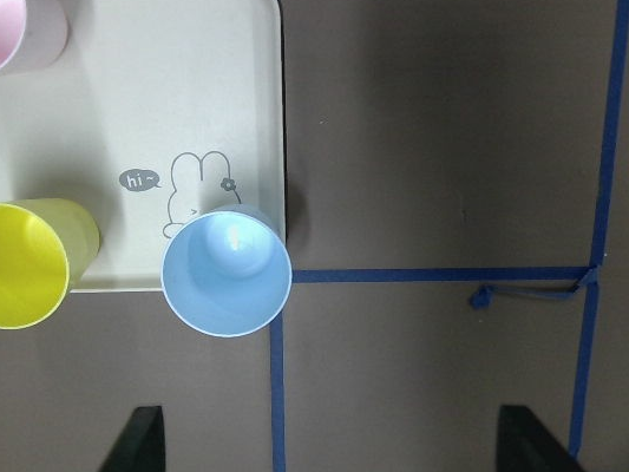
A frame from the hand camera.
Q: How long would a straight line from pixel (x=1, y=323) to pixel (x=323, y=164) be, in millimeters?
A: About 230 millimeters.
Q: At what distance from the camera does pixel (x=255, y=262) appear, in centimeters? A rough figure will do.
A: About 40 centimeters.
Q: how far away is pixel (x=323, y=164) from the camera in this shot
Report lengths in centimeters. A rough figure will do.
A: About 39 centimeters.
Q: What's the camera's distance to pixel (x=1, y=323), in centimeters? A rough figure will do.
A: About 32 centimeters.
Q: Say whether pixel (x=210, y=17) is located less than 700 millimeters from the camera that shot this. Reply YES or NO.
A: YES.
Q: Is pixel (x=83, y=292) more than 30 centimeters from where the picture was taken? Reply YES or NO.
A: YES.
